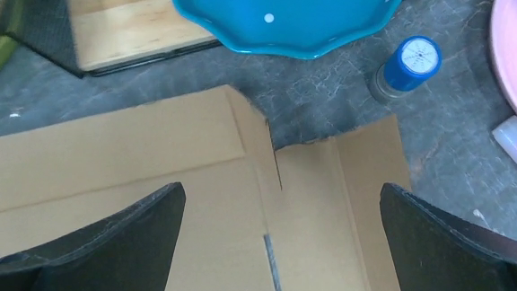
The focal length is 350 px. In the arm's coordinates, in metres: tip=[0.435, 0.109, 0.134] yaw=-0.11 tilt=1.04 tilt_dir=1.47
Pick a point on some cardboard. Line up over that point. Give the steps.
Cardboard: at (68, 173)
Spot straight below the gripper: (286, 197)
Error right in the image ≈ -0.167 m
Error up in the image ≈ 0.019 m
Image right, in the arm's axes = (cos(yaw), sin(yaw)) = (cos(-0.11), sin(-0.11)) = (0.994, -0.110)
Image up, in the arm's axes = (-sin(yaw), cos(yaw)) = (0.110, 0.994)
Move = error right * image right + error up * image up = -0.167 * (0.994, -0.110) + 0.019 * (0.110, 0.994) = (-0.164, 0.037) m
Target = tip + move = (0.435, 0.109) + (-0.164, 0.037) = (0.271, 0.146) m
Distance to move = sqrt((-0.164)^2 + 0.037^2) = 0.168 m
Lined up before moving (within 0.02 m)? 0.168 >= 0.02, so no
